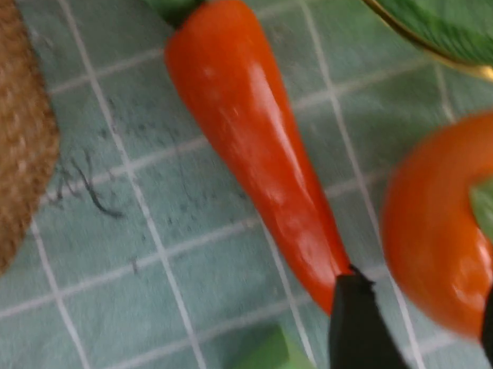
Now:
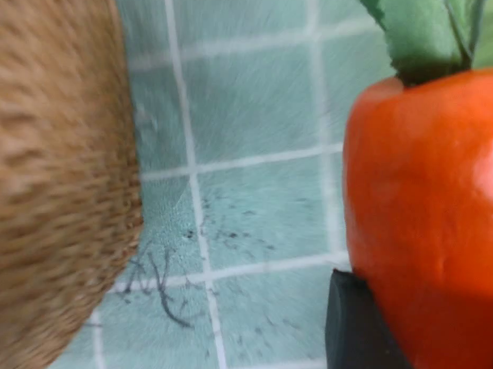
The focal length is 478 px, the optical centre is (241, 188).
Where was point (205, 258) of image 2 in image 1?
[122, 151]
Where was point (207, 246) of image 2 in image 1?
[121, 141]
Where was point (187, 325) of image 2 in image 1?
[120, 215]
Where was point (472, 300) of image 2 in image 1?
moved
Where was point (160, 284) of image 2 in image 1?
[88, 183]
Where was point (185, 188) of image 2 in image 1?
[89, 93]
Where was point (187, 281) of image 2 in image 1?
[111, 175]
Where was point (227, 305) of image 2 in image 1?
[150, 191]
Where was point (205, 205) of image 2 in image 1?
[111, 105]
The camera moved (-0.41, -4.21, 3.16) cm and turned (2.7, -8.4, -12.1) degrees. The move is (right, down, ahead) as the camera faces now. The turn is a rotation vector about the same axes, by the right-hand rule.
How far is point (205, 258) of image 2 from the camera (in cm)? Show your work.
In image 1: (122, 151)
Lens distortion: small
Corrected for the turn = (122, 151) rotated by (-2.7, 8.4, 12.1) degrees = (202, 158)
Shift in y = 158 − 258 = -100 px
Pixels from centre = 158 − 188 = -30 px
Depth = (focal length × move down − pixels from centre × move ahead) / shift = (478 × (-4.21) − (-30) × 3.16) / (-100) = (-2012.38 − (-94.8)) / (-100) = -1917.58 / (-100) = 19.2 cm
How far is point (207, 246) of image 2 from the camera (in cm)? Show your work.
In image 1: (121, 141)
Lens distortion: small
Corrected for the turn = (121, 141) rotated by (-2.7, 8.4, 12.1) degrees = (203, 148)
Shift in y = 148 − 246 = -98 px
Pixels from centre = 148 − 188 = -40 px
Depth = (focal length × move down − pixels from centre × move ahead) / shift = (478 × (-4.21) − (-40) × 3.16) / (-98) = (-2012.38 − (-126.4)) / (-98) = -1885.98 / (-98) = 19.2 cm
